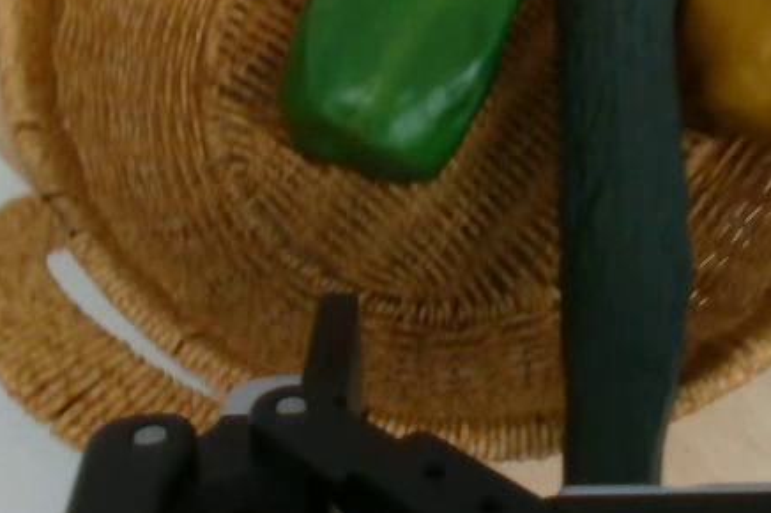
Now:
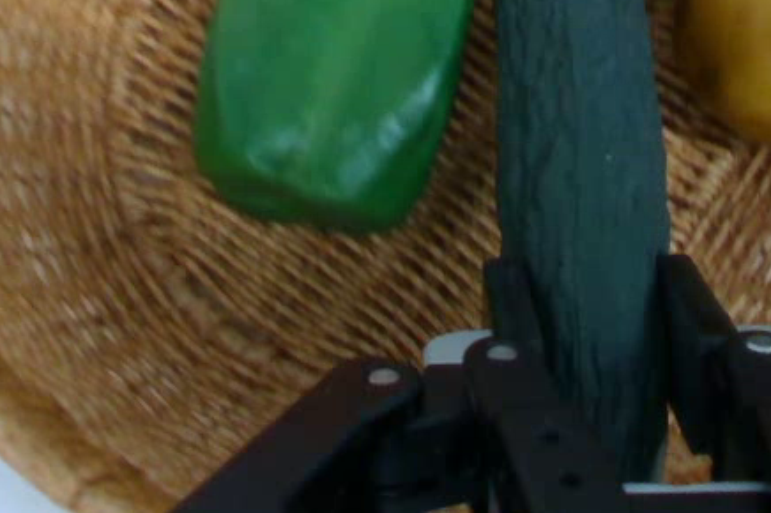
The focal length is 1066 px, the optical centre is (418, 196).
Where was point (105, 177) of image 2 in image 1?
[196, 122]
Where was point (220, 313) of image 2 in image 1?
[281, 237]
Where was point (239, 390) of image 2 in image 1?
[294, 297]
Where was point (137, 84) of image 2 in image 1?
[226, 49]
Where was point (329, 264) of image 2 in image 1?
[374, 209]
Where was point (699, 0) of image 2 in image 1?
[692, 13]
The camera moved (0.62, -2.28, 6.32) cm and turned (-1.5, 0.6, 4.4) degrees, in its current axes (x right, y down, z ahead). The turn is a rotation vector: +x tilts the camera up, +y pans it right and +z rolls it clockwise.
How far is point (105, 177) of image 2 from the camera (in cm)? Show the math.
In image 1: (196, 122)
Lens distortion: small
Corrected for the turn = (196, 122) rotated by (1.5, -0.6, -4.4) degrees = (178, 111)
Parallax in x = 178 − 105 = 73 px
Pixels from centre = 178 − 418 = -240 px
Depth = (focal length × move right − pixels from centre × move ahead) / parallax = (1066 × 0.62 − (-240) × 6.32) / 73 = (660.92 − (-1516.8)) / 73 = 2177.72 / 73 = 29.8 cm
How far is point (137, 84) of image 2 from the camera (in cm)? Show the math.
In image 1: (226, 49)
Lens distortion: small
Corrected for the turn = (226, 49) rotated by (1.5, -0.6, -4.4) degrees = (202, 36)
Parallax in x = 202 − 137 = 65 px
Pixels from centre = 202 − 418 = -216 px
Depth = (focal length × move right − pixels from centre × move ahead) / parallax = (1066 × 0.62 − (-216) × 6.32) / 65 = (660.92 − (-1365.12)) / 65 = 2026.04 / 65 = 31.2 cm
